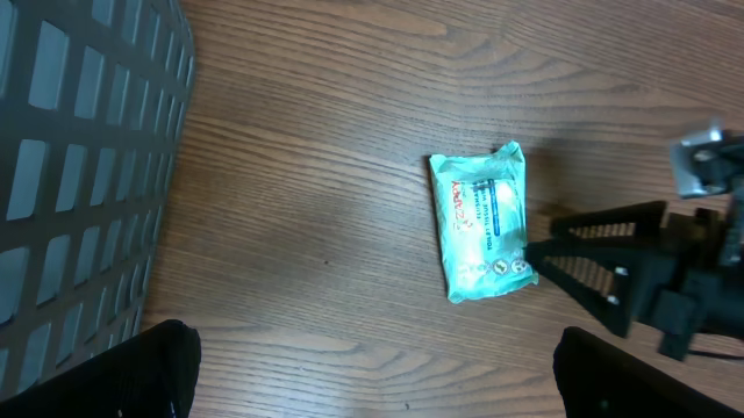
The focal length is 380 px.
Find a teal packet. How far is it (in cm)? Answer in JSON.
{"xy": [479, 181], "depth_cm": 31.0}
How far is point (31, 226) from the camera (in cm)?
12.7
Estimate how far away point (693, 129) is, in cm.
35.2
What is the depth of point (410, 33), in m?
0.315
